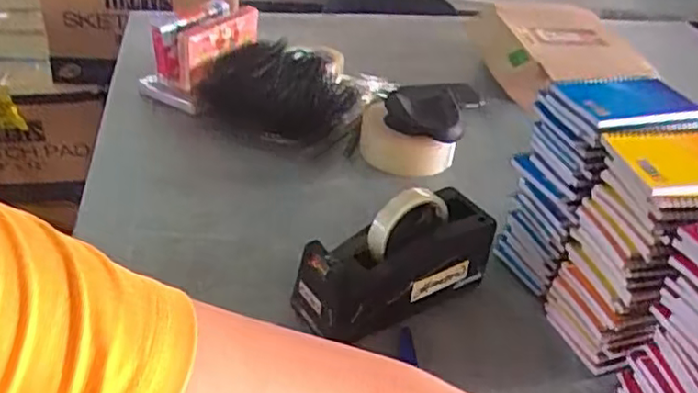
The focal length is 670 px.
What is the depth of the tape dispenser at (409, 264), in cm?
66.3
